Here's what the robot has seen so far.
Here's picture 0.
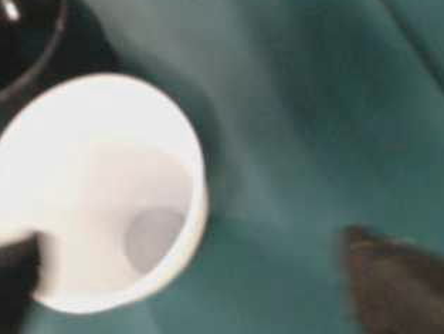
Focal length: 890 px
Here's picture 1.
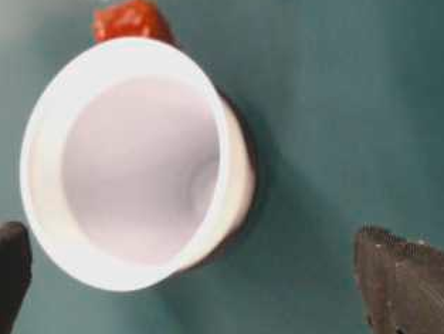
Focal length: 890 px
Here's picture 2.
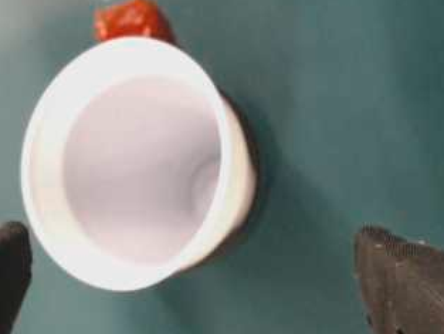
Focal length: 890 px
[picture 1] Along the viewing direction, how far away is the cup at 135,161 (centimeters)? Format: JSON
{"answer_cm": 33.6}

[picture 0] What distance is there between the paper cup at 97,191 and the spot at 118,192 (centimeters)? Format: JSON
{"answer_cm": 1.1}

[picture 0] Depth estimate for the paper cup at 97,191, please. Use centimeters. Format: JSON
{"answer_cm": 34.1}

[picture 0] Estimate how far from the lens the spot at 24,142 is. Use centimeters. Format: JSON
{"answer_cm": 31.1}

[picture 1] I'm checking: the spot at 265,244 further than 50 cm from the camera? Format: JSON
{"answer": false}

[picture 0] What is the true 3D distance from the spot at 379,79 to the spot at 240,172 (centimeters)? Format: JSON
{"answer_cm": 6.6}

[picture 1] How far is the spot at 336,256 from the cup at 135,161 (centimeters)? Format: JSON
{"answer_cm": 9.2}

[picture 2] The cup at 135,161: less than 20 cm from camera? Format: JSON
{"answer": false}

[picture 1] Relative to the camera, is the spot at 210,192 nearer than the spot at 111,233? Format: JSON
{"answer": false}

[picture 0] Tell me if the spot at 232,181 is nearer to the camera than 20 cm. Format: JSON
{"answer": false}

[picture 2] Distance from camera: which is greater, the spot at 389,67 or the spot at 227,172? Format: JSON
{"answer": "spot at 389,67"}

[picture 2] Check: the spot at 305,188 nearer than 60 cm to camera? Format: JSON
{"answer": true}

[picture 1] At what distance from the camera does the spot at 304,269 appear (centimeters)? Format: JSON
{"answer_cm": 36.3}

